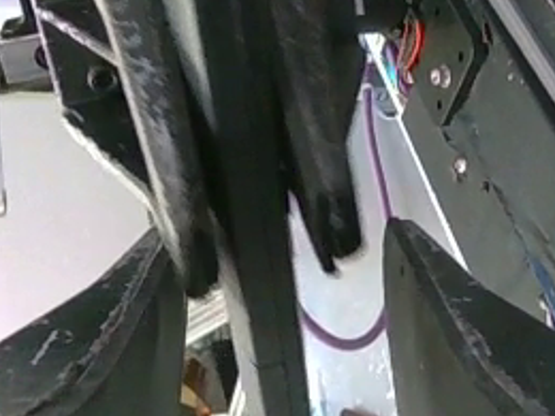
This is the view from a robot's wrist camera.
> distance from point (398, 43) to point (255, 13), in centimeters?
46cm
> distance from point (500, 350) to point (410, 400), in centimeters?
3cm
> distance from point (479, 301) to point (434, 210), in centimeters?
44cm
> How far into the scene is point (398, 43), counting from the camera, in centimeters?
55cm
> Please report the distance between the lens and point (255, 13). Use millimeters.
102mm
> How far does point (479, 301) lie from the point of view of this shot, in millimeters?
102mm
